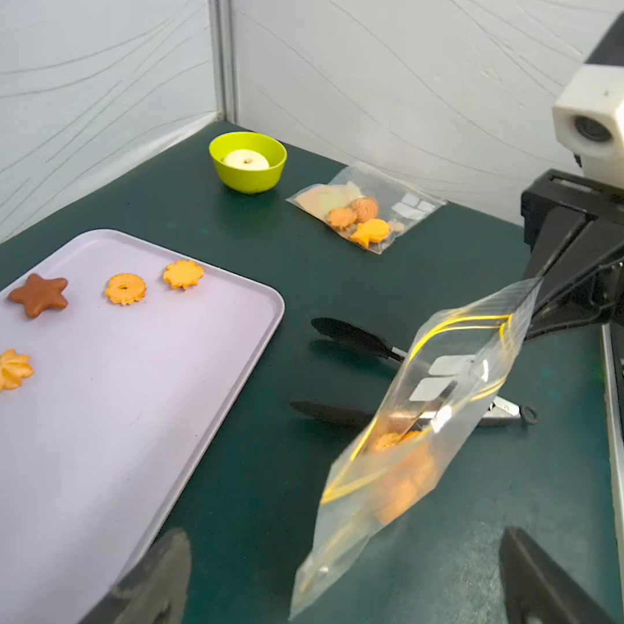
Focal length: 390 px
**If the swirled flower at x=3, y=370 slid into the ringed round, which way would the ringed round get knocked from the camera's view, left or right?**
Right.

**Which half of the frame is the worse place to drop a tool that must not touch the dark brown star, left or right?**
Left.

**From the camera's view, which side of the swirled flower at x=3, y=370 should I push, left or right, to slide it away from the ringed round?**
Right.

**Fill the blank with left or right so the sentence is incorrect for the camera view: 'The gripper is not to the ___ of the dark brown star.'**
Right.

